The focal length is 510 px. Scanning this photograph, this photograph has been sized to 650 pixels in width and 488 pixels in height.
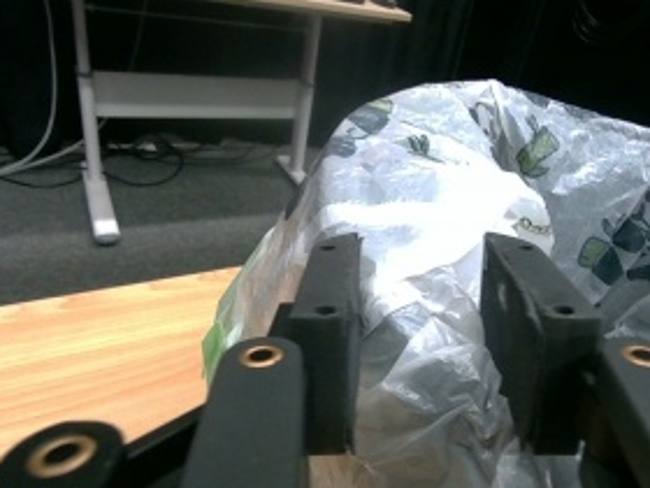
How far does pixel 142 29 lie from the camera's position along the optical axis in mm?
1771

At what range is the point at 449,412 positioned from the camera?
8.6 cm

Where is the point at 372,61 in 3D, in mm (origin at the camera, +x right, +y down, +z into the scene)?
(210, -788, 2177)

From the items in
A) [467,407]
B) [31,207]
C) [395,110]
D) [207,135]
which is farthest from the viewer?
[207,135]

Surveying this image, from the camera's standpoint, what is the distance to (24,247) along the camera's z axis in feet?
4.910

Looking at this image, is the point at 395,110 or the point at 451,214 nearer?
the point at 451,214

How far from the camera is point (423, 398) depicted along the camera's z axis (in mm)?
86

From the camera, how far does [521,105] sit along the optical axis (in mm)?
238

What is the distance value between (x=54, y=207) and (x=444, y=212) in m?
1.767

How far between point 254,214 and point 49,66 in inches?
31.48

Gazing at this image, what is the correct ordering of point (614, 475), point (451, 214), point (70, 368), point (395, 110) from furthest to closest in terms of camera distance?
point (70, 368)
point (395, 110)
point (451, 214)
point (614, 475)

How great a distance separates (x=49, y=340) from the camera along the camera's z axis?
0.425 metres

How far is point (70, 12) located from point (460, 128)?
5.691ft

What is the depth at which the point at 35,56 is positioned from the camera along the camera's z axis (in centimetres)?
169.7

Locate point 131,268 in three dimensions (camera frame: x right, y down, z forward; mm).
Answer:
(-547, 70, 1491)

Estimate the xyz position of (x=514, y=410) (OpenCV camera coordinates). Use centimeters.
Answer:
(3.2, 2.8, 8.1)

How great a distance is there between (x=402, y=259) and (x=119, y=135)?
2097 millimetres

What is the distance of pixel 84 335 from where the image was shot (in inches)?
17.11

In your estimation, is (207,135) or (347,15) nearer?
(347,15)

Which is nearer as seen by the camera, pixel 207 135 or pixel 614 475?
pixel 614 475

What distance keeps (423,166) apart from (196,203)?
173.6 centimetres

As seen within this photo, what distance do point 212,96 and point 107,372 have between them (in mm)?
1552

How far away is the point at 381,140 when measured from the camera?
170 millimetres
